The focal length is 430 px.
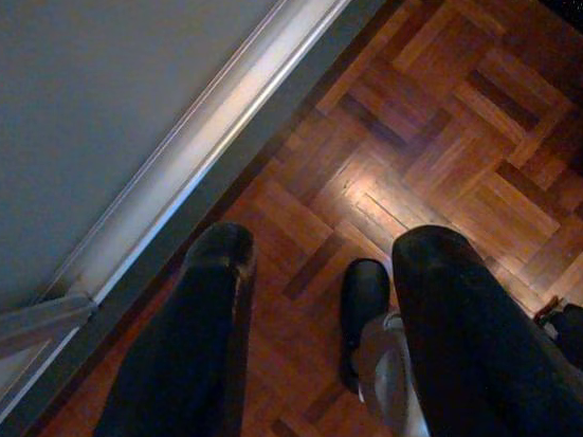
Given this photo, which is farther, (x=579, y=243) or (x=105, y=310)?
(x=579, y=243)

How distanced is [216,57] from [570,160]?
516mm

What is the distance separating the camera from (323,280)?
25.13 inches

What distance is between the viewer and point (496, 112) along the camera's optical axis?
0.628 m

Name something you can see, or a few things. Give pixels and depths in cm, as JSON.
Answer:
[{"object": "door track", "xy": [218, 107], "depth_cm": 50.9}]

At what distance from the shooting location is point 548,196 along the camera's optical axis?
0.620m

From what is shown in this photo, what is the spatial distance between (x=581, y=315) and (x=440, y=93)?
1.226 feet

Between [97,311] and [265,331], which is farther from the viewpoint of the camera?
[265,331]

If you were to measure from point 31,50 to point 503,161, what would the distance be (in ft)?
1.945

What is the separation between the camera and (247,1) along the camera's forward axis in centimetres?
43.3

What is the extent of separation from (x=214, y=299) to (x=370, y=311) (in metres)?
0.548

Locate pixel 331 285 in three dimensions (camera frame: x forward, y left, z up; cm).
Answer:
(63.7, -5.9, -9.9)

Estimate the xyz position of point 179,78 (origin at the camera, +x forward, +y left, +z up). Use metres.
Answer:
(0.429, 0.111, 0.139)

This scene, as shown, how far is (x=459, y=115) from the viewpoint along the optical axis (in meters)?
0.632

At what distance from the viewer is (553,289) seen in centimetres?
61.8

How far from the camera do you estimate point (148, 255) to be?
529mm

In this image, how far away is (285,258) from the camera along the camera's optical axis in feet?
2.107
